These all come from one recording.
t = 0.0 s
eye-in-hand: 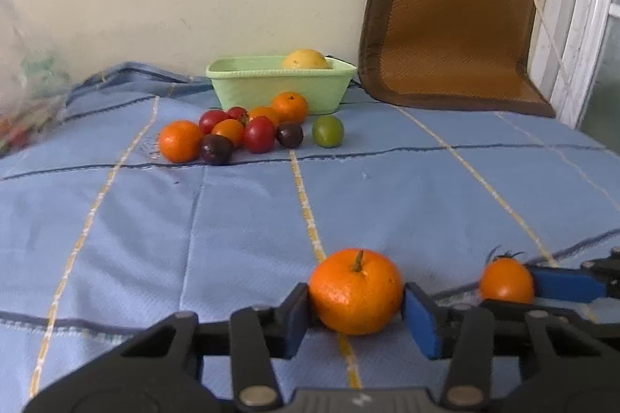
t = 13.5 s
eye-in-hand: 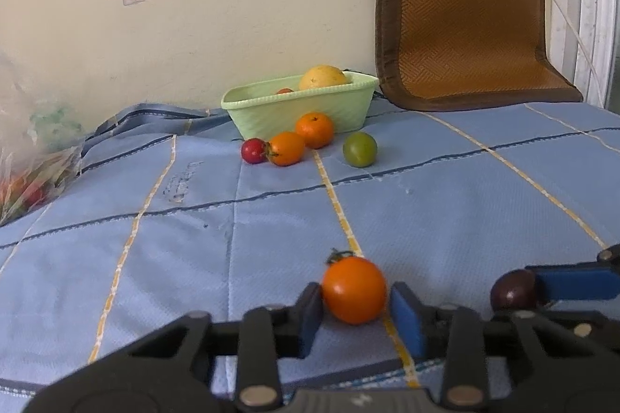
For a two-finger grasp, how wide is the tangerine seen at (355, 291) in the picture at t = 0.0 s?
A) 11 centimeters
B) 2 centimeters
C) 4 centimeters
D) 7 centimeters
C
